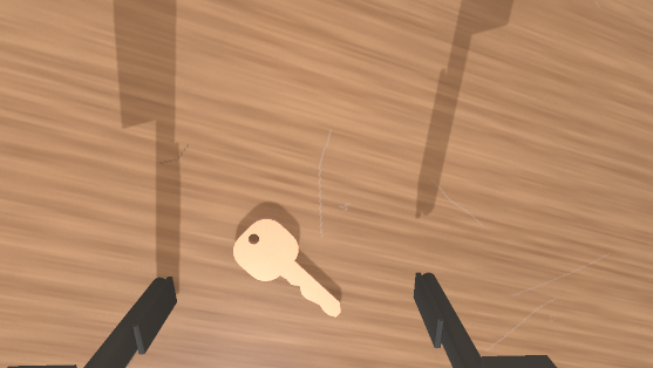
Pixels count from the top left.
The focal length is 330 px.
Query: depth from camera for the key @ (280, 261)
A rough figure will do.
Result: Its depth is about 124mm.
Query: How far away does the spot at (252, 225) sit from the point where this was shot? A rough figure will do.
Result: 120mm or so.
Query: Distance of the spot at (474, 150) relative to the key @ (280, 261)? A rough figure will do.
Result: I get 90mm.
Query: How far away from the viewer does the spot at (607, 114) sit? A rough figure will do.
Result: Approximately 142mm.
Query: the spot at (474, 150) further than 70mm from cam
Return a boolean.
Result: True
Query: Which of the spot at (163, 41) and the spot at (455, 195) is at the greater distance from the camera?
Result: I'd go with the spot at (455, 195).
